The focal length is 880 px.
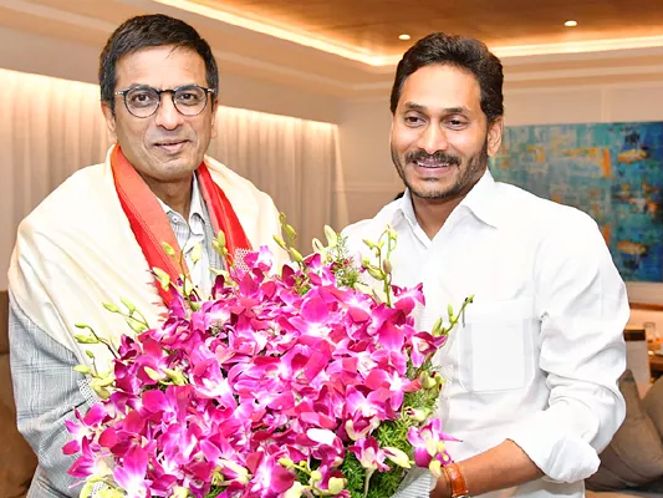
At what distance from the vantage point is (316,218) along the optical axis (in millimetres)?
9337

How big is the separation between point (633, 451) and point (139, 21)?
2708 millimetres

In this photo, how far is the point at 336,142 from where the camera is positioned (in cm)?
975

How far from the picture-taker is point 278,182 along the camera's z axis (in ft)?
28.8

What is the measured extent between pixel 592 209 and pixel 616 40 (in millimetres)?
1555

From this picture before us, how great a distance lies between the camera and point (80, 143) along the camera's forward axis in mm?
6198

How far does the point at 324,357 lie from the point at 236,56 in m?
6.49

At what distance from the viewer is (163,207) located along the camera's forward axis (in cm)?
175

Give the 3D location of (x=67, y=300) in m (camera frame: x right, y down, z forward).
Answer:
(-0.44, 0.09, 1.49)

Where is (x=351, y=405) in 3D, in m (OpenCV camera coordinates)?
(0.02, 0.14, 0.81)

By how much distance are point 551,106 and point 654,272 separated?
1.81 metres

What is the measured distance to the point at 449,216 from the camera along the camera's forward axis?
1.77 metres

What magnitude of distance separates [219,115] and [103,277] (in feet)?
21.3

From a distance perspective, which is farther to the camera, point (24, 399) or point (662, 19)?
point (662, 19)

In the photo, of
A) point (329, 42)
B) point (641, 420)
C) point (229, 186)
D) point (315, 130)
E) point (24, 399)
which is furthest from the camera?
point (315, 130)

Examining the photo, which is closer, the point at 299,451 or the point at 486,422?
the point at 299,451

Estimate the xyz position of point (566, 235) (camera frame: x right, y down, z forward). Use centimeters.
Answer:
(44, -2, 164)

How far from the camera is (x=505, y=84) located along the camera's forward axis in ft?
27.3

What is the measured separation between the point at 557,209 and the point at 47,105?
490cm

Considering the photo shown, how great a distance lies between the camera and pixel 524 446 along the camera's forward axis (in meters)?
1.46

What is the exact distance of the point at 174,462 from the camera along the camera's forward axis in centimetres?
82

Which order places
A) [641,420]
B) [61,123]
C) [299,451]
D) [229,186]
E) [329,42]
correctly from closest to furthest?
1. [299,451]
2. [229,186]
3. [641,420]
4. [61,123]
5. [329,42]

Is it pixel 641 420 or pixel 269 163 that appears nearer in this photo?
pixel 641 420
